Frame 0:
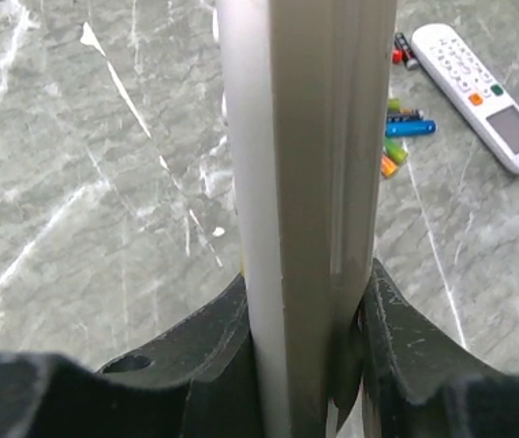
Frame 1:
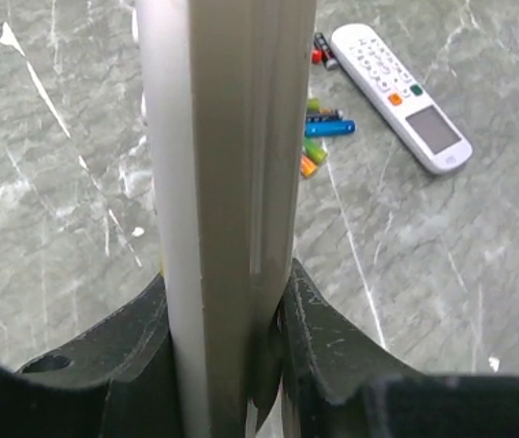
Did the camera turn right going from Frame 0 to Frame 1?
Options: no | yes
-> yes
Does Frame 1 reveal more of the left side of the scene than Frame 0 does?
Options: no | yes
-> no
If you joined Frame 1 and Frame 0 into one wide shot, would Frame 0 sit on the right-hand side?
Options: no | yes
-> no
